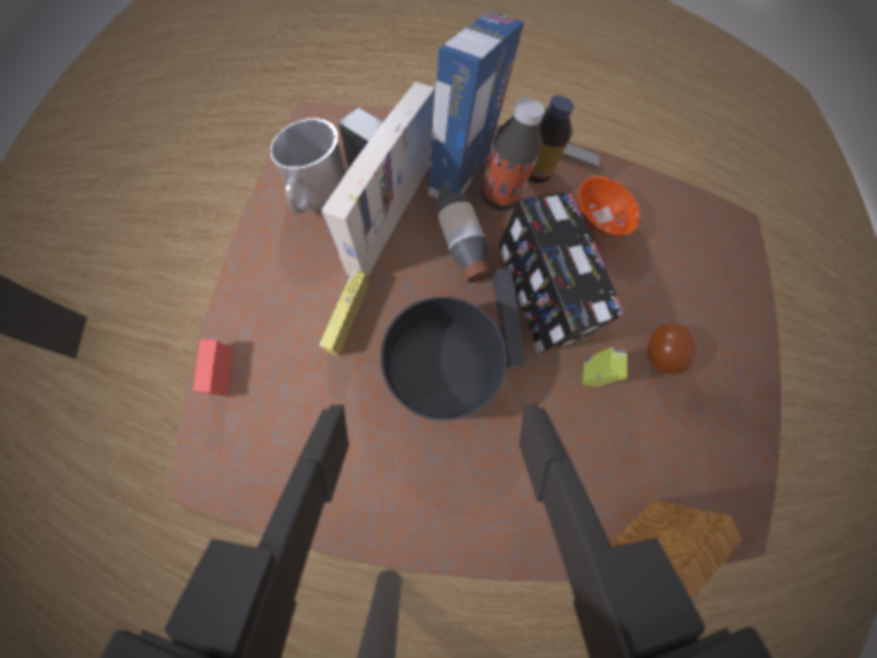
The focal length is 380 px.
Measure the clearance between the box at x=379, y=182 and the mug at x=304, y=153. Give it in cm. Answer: 6 centimeters
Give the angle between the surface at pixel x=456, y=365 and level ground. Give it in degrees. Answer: 0°
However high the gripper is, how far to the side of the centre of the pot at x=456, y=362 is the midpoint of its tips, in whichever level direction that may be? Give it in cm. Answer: 7 centimeters
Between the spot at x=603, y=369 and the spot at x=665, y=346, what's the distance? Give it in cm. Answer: 9 centimeters
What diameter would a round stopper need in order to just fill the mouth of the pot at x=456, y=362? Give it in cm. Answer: 12 centimeters
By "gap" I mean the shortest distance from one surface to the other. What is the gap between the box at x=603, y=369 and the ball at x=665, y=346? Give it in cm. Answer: 6 centimeters
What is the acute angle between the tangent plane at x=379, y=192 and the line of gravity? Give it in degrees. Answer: 0°
